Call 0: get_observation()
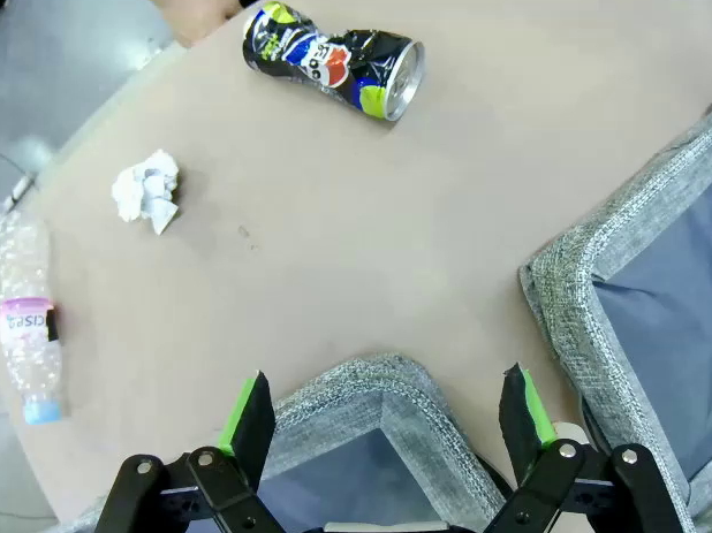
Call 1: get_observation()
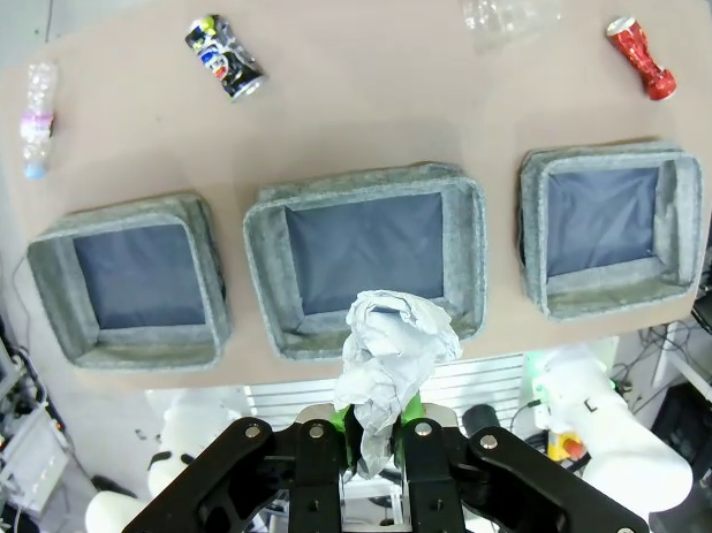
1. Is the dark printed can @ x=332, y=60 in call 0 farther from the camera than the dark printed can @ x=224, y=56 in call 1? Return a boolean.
False
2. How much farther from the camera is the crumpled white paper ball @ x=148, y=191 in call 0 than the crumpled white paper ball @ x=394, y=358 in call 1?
0.133 m.
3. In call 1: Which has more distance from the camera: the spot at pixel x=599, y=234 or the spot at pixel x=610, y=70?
The spot at pixel x=599, y=234.
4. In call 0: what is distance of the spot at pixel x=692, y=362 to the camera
0.194 m.
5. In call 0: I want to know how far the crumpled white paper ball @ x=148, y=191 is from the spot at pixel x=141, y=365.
0.122 m.
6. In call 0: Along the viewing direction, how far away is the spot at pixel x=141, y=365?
0.266 m.
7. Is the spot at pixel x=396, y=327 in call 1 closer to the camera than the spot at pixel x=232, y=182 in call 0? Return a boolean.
True
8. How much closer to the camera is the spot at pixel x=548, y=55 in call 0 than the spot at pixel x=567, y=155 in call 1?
0.244 m.
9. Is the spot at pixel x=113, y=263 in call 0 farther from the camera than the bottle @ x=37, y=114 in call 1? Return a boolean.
False
